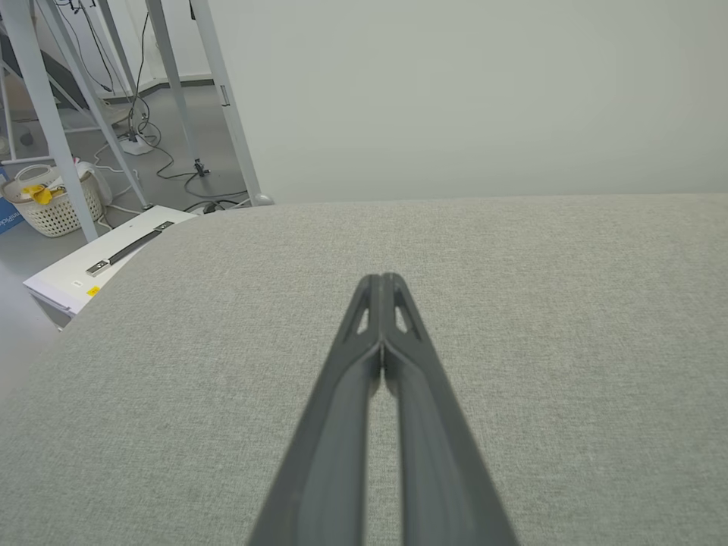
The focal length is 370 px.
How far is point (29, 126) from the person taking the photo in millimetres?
2075

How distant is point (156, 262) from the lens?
0.390 m

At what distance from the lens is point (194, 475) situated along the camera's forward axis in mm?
213

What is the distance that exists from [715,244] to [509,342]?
224 mm

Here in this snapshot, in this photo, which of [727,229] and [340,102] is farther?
[340,102]

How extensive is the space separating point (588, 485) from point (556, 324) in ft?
0.350

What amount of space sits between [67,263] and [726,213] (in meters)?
1.041

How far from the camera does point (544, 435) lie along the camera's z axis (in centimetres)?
20.6

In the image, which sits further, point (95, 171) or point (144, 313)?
point (95, 171)

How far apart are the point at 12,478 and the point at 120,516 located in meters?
0.089

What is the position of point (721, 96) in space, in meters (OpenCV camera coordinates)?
(0.501, -0.247, 0.480)

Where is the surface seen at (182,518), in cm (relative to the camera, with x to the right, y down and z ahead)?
(-9.7, 13.2, 19.8)

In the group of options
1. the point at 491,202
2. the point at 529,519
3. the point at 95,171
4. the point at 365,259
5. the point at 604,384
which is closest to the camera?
the point at 529,519

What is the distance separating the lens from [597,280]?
0.946ft

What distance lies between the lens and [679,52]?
0.449 m

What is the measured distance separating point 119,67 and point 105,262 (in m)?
2.350

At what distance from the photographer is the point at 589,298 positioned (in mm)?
275

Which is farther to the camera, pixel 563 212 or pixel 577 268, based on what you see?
pixel 563 212

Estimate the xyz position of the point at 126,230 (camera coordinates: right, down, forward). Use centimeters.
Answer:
(-53.3, -9.7, 82.2)

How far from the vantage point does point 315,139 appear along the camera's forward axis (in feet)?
1.772

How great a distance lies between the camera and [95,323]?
32.7 centimetres

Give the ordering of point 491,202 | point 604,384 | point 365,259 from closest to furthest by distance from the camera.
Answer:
point 604,384 < point 365,259 < point 491,202

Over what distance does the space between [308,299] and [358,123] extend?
31.6cm
